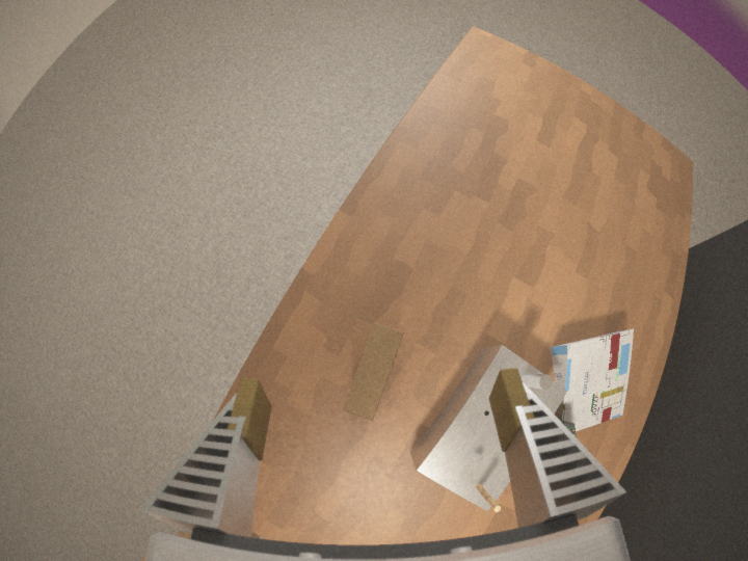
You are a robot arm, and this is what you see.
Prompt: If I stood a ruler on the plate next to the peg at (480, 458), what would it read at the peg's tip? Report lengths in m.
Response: 0.013

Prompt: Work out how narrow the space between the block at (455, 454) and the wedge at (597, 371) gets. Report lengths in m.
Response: 0.025

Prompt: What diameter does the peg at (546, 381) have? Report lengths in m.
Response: 0.014

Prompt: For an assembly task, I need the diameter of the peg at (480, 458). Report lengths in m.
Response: 0.009

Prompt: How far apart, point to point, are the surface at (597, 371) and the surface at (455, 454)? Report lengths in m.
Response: 0.224

